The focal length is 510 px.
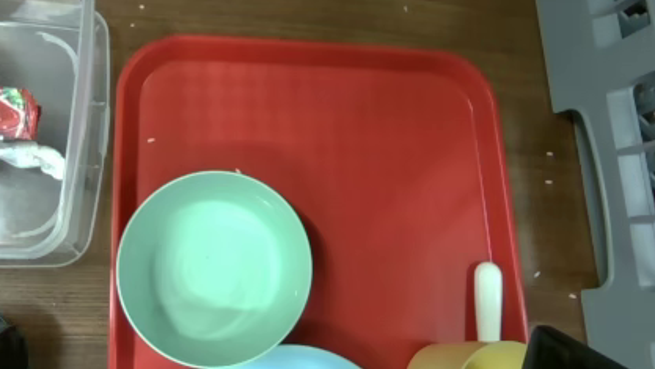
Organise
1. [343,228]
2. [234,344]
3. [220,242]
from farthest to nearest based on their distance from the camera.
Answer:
[343,228] → [220,242] → [234,344]

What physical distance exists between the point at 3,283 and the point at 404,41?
1.165ft

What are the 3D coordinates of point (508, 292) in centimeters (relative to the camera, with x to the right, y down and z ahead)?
(13.8, 8.3, 40.7)

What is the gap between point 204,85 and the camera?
0.376 m

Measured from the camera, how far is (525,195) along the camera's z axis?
0.442m

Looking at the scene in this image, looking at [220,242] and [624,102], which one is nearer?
[220,242]

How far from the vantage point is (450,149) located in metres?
0.426

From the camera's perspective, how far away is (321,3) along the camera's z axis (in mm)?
422

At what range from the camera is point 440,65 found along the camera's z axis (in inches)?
16.92

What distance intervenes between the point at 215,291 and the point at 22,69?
0.678 ft

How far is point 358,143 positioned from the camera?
40.4cm

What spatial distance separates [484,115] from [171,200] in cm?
26.3

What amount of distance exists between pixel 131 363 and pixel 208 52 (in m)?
0.226

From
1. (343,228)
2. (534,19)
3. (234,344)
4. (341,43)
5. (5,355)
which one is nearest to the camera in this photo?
(5,355)

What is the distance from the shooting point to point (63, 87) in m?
0.342

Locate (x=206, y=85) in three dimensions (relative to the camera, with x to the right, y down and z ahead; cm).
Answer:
(-9.2, -7.5, 37.6)

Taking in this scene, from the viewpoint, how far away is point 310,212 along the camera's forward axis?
1.250 feet

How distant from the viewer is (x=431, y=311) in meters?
0.394

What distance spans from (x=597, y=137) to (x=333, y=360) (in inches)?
10.78

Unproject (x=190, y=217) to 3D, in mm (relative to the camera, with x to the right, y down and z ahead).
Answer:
(-94, 23, 344)

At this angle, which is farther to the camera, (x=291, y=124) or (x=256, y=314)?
(x=291, y=124)

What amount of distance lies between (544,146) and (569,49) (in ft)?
0.279

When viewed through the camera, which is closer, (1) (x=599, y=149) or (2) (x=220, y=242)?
(2) (x=220, y=242)
